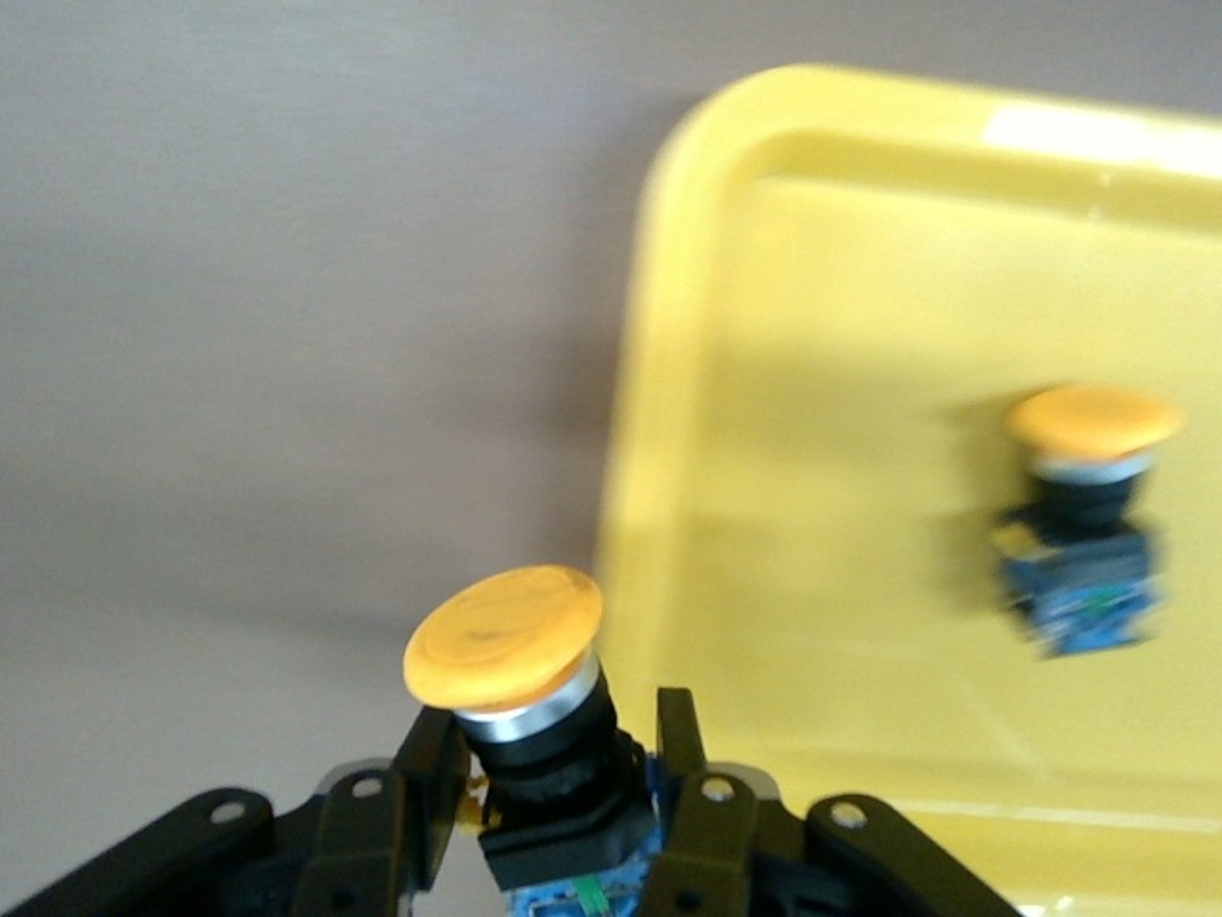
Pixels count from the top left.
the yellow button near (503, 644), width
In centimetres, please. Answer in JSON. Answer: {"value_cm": 3.9}
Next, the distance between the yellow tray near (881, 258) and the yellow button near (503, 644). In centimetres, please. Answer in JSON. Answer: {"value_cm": 15.7}
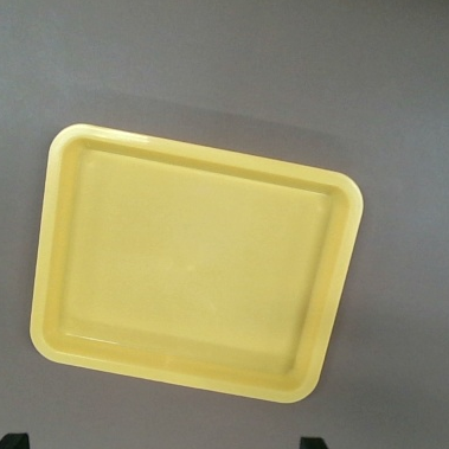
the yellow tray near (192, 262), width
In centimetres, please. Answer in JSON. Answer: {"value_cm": 33.2}
